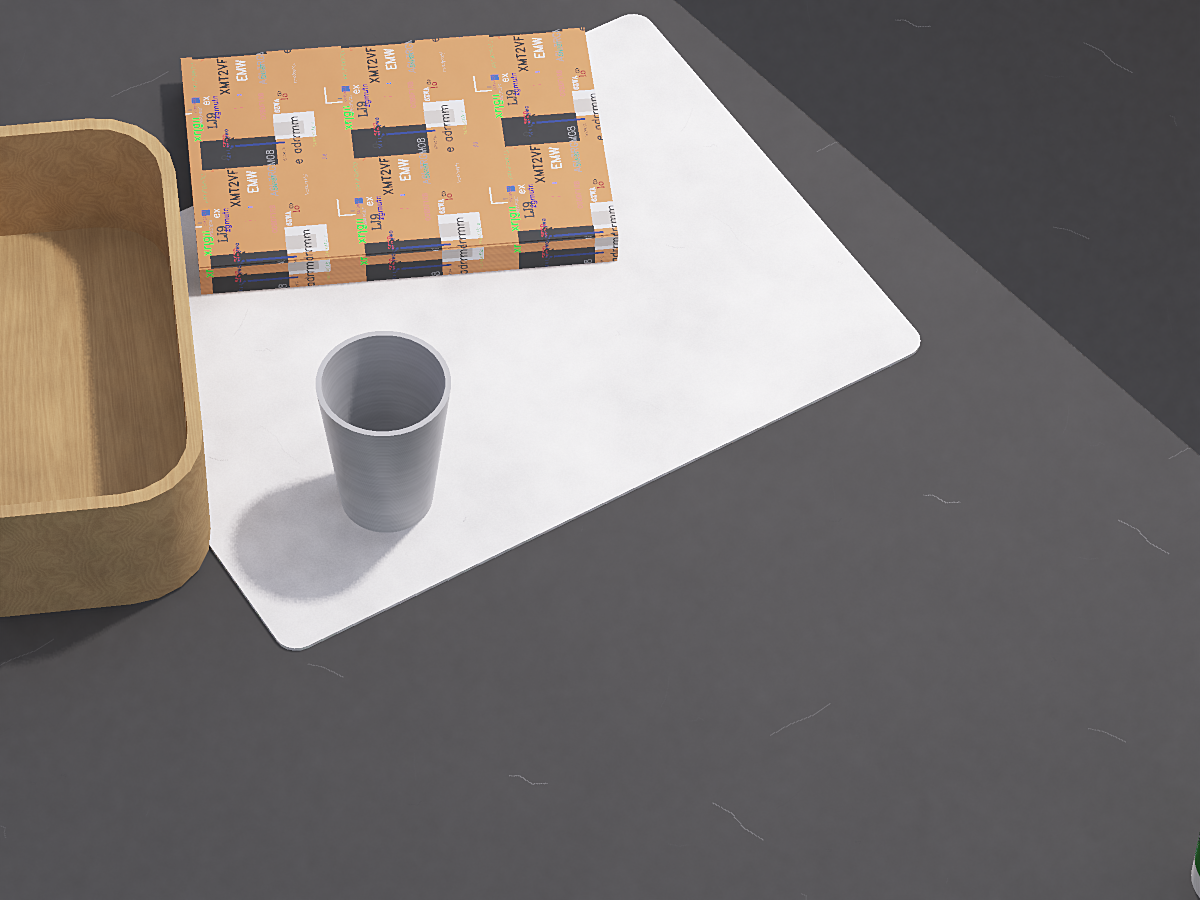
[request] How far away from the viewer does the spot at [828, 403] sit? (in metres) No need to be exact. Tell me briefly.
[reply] Around 2.4 m.
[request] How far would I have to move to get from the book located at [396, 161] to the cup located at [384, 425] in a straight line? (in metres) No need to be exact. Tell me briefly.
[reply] It's about 0.2 m.
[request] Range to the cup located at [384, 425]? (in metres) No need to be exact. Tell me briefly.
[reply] Depth: 2.4 m.
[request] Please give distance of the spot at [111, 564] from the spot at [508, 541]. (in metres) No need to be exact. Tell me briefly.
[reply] Best guess: 0.2 m.
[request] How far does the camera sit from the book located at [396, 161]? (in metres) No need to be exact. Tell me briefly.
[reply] About 2.5 m.
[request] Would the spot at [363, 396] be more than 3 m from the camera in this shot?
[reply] nope
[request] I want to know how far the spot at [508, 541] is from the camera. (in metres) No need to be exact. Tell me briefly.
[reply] I'd estimate 2.4 m.
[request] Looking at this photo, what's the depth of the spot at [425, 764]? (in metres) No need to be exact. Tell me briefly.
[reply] Roughly 2.3 m.
